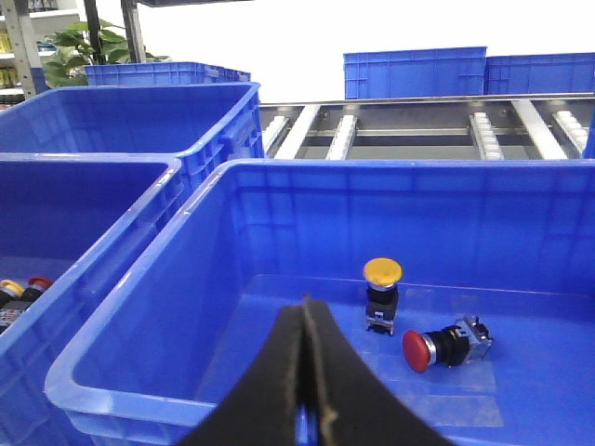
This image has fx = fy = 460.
Prompt: If the metal bar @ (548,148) got shoved away from the yellow button @ (383,271), would it move to the right from the camera's view?
Response: yes

Prompt: When shrinking the frame from the right edge only, which survives the crop longest, the yellow button @ (383,271) or the metal bar?
Response: the yellow button

Prompt: Applying a synthetic depth-of-field filter focused right near the lens, which would lose less detail, the metal bar or the yellow button @ (383,271)?
Response: the yellow button

Prompt: Suppose both were swapped for identical balls at the same spots. Which ball would appear tinier, the yellow button @ (383,271) or the metal bar?
Response: the metal bar

